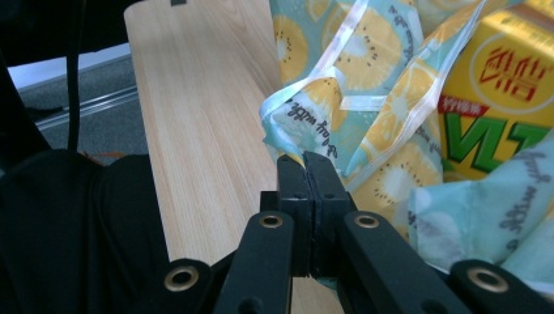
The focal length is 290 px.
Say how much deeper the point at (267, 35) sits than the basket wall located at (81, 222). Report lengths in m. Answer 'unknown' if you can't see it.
unknown

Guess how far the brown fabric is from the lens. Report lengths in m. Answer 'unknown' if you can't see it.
unknown

